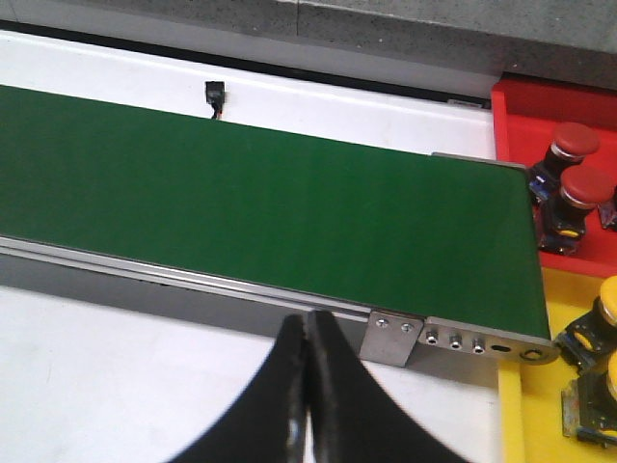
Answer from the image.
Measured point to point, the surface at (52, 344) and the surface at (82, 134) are 164 mm apart.
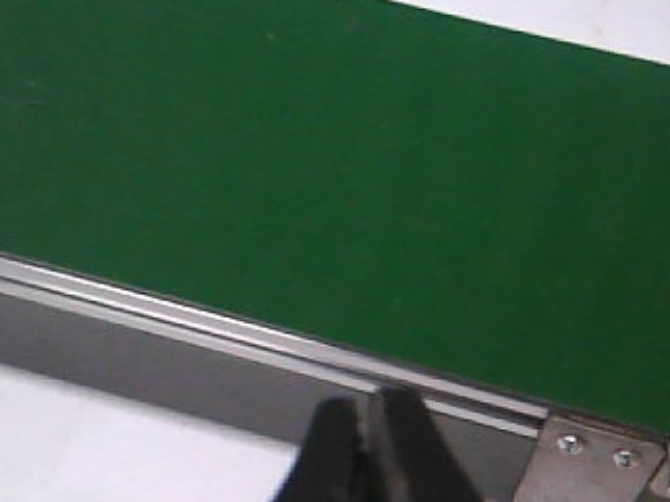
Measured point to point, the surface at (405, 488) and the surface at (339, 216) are 231 mm apart.
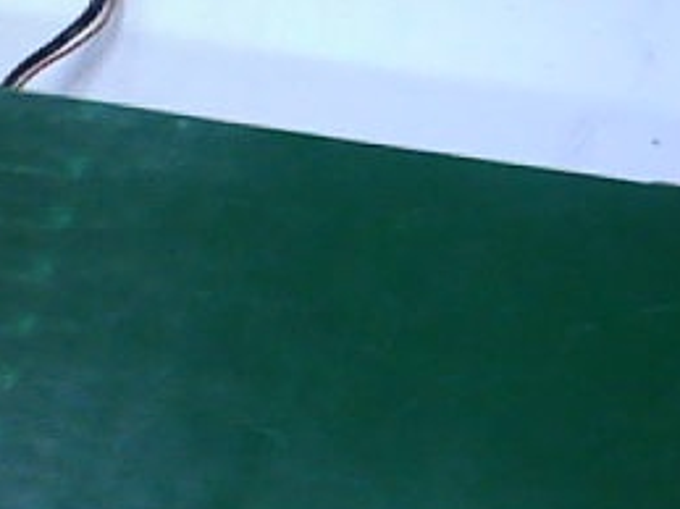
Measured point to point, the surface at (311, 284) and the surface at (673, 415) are 92 mm apart.
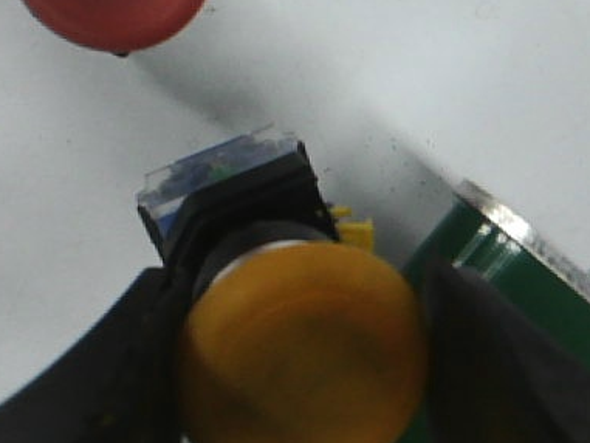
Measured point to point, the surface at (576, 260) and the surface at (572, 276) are 88 mm apart.
